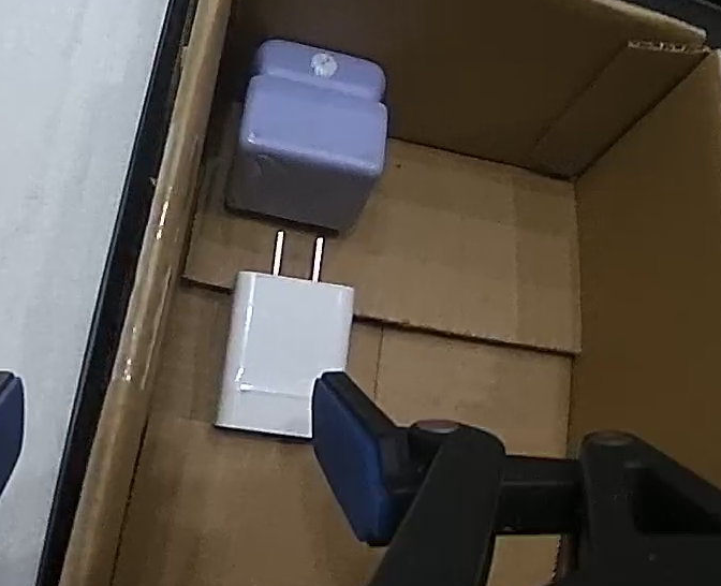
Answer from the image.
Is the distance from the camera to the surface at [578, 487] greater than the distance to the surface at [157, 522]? No
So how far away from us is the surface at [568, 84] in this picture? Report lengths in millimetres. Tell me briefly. The surface at [568, 84] sits about 236 mm away.
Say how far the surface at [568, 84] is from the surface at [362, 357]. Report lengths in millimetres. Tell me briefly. Straight line: 105 mm.
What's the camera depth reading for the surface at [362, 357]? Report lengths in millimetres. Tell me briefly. About 247 mm from the camera.
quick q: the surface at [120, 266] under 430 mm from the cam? Yes
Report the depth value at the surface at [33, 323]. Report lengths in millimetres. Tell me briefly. 225 mm or so.
